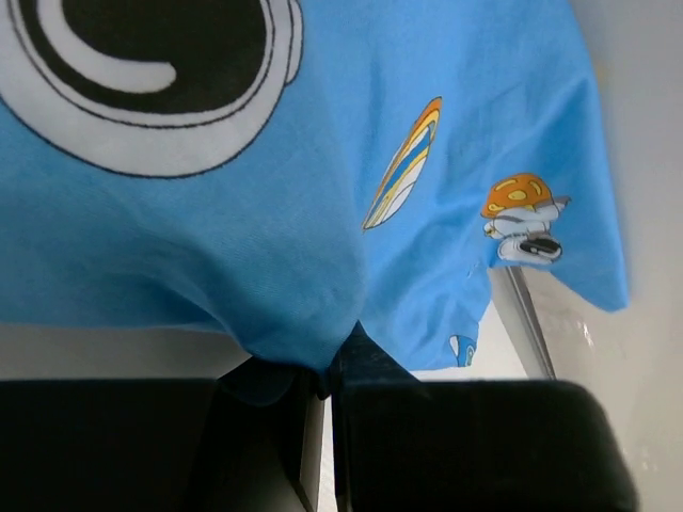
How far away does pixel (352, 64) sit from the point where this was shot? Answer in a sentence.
I'd estimate 4.1 inches.
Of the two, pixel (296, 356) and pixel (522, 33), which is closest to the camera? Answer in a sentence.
It looks like pixel (296, 356) is nearer.
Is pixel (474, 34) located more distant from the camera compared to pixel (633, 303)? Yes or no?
no
